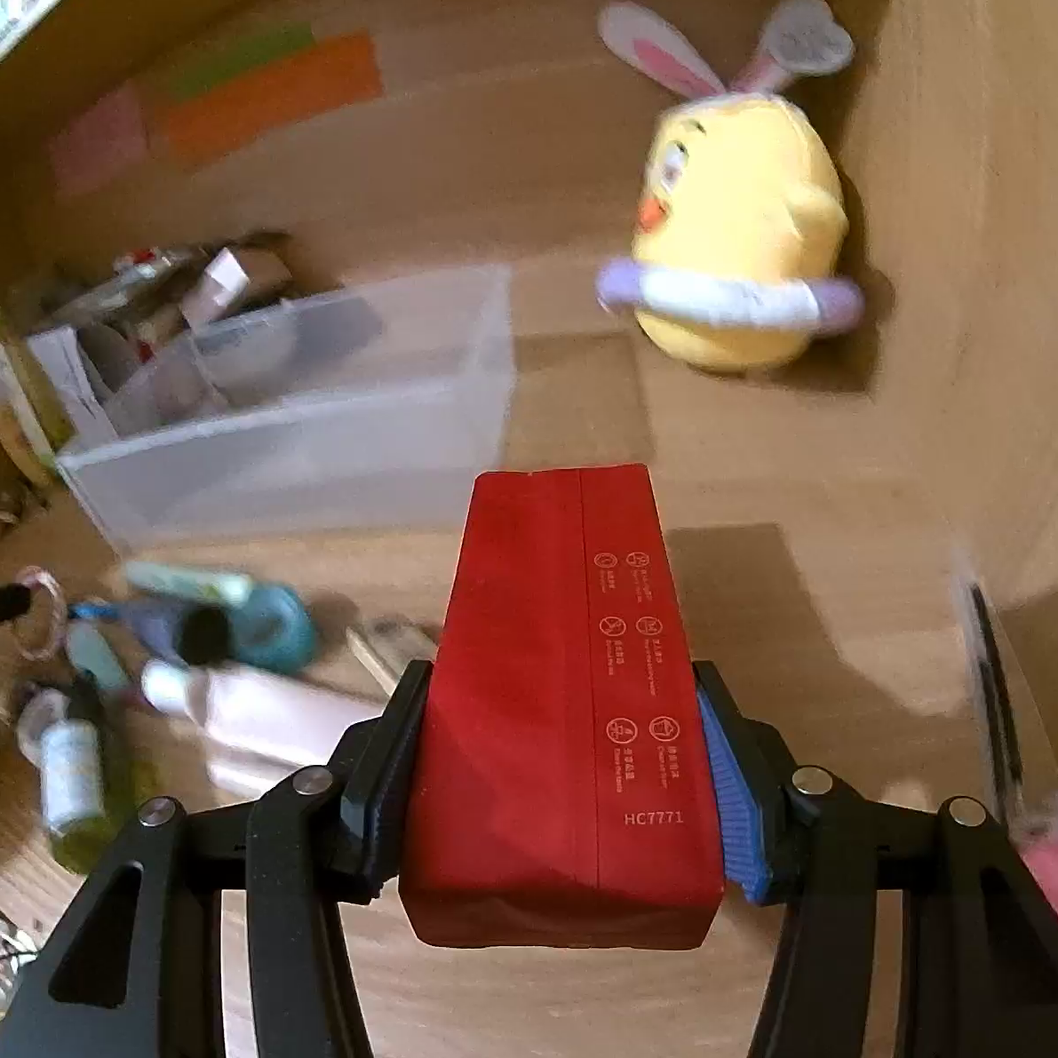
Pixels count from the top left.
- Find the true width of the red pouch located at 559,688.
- about 2.0 in
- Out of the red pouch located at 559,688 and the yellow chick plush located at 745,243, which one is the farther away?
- the yellow chick plush
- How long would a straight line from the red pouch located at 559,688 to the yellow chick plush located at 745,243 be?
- about 9.6 in
